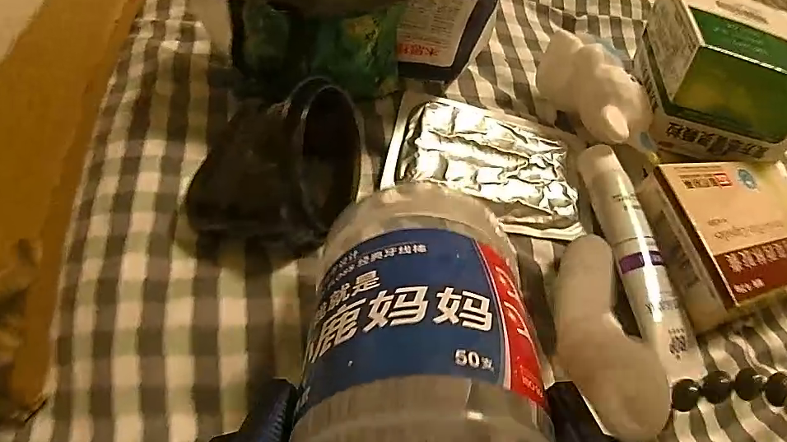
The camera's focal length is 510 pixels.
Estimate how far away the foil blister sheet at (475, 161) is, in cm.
22.5
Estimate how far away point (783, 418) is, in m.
0.17
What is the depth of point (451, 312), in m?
0.12
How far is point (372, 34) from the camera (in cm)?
19.1
